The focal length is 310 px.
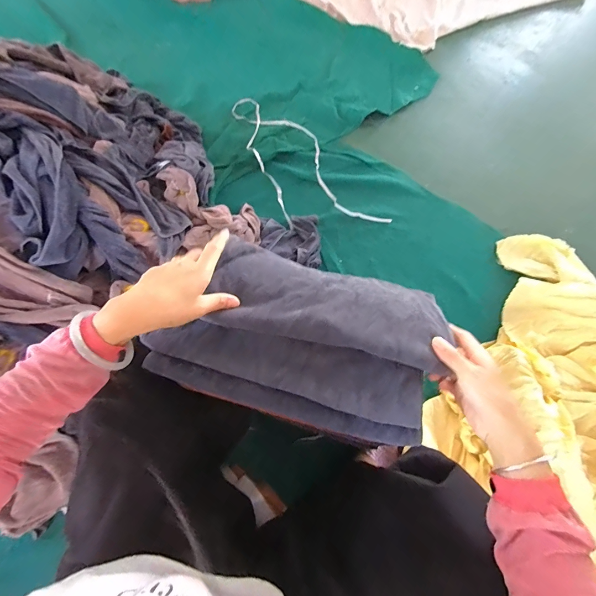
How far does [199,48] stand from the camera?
1.393 metres

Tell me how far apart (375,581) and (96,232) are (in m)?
0.774

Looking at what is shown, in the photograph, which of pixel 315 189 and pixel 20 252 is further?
pixel 315 189

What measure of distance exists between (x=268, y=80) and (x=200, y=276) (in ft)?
4.034

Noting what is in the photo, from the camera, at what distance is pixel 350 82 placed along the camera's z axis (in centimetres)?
129.8

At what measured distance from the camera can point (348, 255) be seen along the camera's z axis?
3.184ft

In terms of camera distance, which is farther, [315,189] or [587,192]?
[587,192]

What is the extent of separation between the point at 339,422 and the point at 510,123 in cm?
151.6

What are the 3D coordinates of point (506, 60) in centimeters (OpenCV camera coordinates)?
(95.4, -108.9, 142.7)

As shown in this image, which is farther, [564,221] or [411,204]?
[564,221]

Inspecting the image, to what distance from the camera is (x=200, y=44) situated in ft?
4.599

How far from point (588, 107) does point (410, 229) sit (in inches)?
41.73

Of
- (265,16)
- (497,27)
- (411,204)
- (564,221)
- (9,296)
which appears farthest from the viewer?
(497,27)

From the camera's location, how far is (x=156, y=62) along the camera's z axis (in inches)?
54.53

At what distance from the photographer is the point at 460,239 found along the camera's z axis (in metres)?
0.989

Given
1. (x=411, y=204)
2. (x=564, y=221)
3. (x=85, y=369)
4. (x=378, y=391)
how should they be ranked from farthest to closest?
(x=564, y=221)
(x=411, y=204)
(x=378, y=391)
(x=85, y=369)

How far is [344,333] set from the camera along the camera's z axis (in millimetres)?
362

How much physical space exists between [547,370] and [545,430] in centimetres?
16.1

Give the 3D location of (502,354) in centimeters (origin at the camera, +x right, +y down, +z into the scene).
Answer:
(51.7, 14.2, 78.5)

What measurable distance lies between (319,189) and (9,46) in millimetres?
912

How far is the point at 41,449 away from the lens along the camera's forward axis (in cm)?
61.7

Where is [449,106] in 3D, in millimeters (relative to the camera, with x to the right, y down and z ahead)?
(625, -787, 1283)

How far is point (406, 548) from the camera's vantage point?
351 mm
